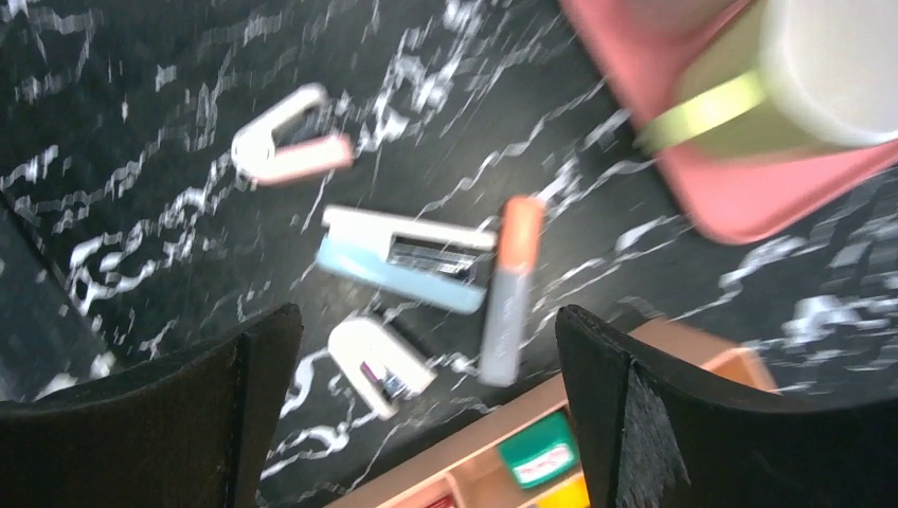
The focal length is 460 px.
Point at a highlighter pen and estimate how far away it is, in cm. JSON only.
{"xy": [525, 209], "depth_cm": 27.9}
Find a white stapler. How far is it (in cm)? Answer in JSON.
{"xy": [381, 365], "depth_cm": 27.9}
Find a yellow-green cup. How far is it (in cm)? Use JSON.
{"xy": [787, 90], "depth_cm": 17.9}
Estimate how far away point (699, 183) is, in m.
0.29
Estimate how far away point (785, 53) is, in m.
0.18
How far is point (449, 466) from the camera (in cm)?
26.0
